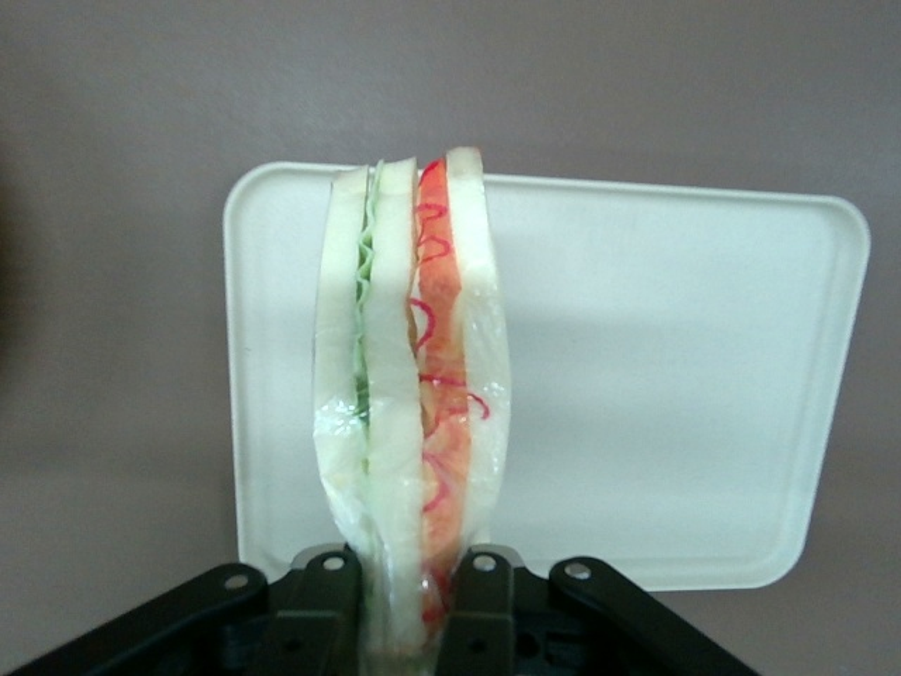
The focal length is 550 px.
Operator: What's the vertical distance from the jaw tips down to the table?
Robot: 0.173 m.
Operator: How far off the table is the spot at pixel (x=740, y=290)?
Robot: 0.000 m.
